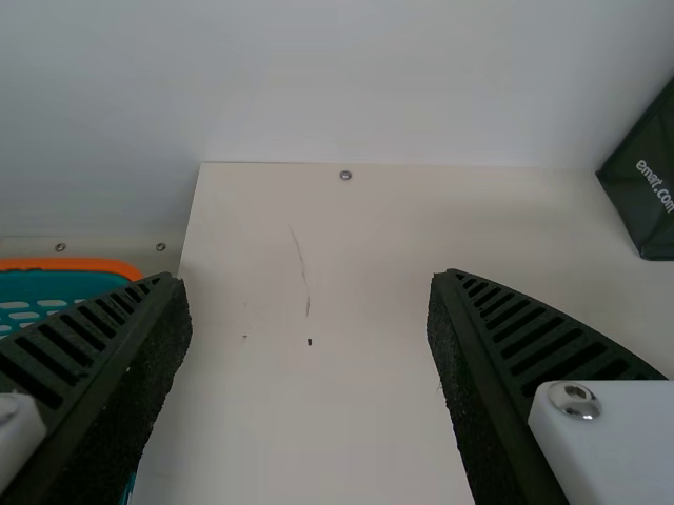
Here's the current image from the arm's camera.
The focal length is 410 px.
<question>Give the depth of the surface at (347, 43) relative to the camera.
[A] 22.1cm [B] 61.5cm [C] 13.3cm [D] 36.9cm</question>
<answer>[D]</answer>
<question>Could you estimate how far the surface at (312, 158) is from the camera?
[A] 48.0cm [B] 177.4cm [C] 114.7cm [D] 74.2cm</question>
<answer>[A]</answer>
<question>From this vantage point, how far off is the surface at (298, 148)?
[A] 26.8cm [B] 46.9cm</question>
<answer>[B]</answer>
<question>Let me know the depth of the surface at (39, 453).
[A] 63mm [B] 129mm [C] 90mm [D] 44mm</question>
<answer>[A]</answer>
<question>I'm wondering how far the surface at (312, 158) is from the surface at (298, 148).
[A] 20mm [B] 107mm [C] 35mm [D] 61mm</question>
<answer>[A]</answer>
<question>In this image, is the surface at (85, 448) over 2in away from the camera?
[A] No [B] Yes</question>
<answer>[B]</answer>
